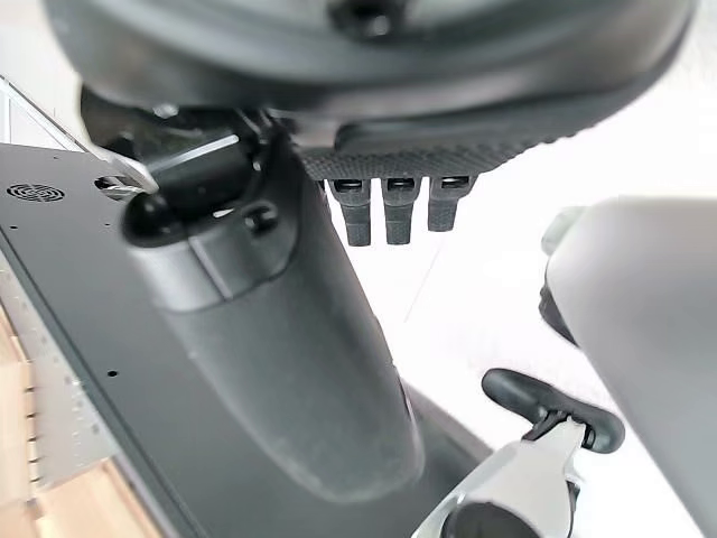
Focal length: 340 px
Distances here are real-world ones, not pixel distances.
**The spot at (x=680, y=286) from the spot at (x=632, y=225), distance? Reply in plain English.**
The spot at (x=632, y=225) lies at a distance from the spot at (x=680, y=286) of about 2 cm.

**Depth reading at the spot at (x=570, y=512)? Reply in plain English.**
Relative to the camera, the spot at (x=570, y=512) sits at a depth of 33 cm.

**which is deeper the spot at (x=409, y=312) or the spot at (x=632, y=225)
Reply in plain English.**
As for the spot at (x=409, y=312) and the spot at (x=632, y=225), the farther away is the spot at (x=409, y=312).

